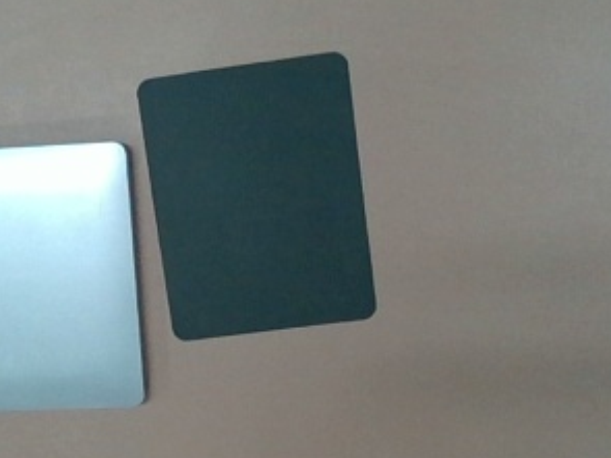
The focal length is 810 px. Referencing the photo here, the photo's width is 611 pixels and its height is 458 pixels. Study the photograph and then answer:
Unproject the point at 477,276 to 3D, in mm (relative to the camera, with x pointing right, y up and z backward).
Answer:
(134, -38, -638)

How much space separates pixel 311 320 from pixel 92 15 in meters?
0.291

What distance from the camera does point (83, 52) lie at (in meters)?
0.621

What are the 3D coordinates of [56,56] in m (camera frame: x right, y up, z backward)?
(-0.193, 0.133, -0.621)

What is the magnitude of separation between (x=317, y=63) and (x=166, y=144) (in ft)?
0.433

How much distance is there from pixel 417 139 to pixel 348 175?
0.059 m

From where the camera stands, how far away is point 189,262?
0.635 m

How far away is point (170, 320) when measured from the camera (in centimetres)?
63.9

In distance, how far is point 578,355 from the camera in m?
0.644

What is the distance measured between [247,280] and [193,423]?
0.416 ft

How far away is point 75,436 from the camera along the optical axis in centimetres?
64.6

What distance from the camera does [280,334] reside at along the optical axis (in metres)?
0.640

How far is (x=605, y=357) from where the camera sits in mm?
645

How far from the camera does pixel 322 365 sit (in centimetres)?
64.3

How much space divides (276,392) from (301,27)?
11.28 inches

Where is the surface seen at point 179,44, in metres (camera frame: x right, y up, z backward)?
(-0.098, 0.141, -0.621)

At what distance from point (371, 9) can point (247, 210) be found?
179 mm

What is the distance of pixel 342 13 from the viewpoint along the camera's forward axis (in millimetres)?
621
